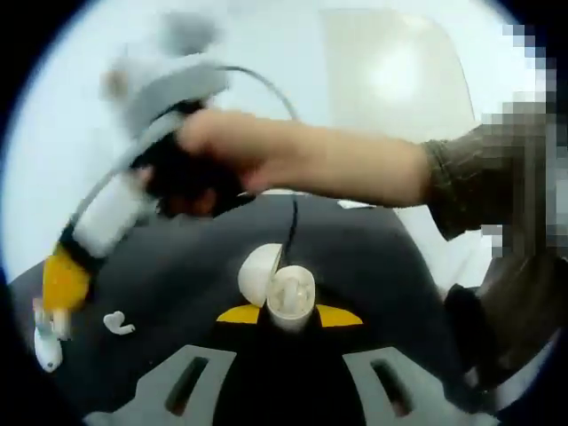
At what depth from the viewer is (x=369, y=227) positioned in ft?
1.054

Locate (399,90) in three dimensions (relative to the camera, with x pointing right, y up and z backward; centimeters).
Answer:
(39.3, 45.8, -46.5)

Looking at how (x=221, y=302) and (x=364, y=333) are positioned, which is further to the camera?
(x=221, y=302)

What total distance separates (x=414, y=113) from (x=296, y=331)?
2.379 ft

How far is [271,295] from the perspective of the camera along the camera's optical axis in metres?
0.097

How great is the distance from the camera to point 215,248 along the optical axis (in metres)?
0.257

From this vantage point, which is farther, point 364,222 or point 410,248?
point 364,222

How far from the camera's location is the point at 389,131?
534 millimetres

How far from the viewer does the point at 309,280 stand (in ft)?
0.362

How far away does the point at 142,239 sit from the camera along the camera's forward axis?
28.7 centimetres

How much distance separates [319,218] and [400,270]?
0.222m

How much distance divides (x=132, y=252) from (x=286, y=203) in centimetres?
41.0

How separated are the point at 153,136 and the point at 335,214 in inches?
15.00

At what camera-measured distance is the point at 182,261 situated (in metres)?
0.214

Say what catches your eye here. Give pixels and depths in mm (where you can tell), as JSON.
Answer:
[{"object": "open white charging case", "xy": [292, 294], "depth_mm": 98}, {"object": "black mat", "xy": [177, 294], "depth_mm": 151}, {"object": "cable", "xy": [294, 219]}, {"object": "loose earphone", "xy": [114, 321]}]

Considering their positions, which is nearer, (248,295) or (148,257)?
(248,295)

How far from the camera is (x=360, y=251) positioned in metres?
0.235

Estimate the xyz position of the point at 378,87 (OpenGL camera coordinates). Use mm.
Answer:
(316, 467, -492)
